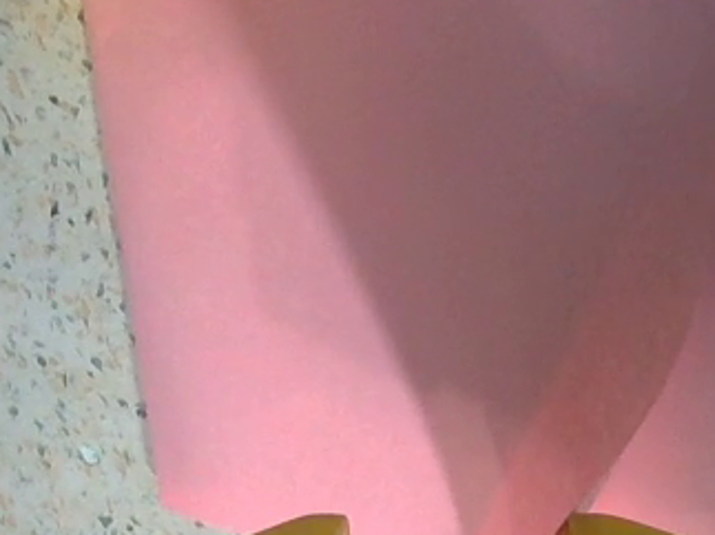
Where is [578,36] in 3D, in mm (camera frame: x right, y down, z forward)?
(24, -25, 93)

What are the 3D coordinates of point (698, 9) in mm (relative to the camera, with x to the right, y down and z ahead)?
(35, -26, 85)

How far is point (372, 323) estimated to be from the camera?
12.1 cm

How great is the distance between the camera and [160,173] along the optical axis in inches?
5.43

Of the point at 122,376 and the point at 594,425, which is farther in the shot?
the point at 122,376

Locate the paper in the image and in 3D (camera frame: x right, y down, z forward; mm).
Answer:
(419,140), at (8, -16, 109)

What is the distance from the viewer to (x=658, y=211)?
93 mm

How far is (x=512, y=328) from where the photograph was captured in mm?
108

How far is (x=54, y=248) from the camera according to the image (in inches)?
6.26

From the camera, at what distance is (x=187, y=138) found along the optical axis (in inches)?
5.22

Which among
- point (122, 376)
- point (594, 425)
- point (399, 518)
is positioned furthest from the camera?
point (122, 376)

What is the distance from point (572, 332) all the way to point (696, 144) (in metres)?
0.028

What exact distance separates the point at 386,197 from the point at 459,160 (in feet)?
0.041

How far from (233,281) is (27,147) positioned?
0.161ft

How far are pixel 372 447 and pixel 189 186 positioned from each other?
0.158 feet

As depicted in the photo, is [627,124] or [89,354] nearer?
[627,124]

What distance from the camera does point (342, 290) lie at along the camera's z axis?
123 millimetres

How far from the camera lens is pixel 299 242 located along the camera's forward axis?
12.5 centimetres
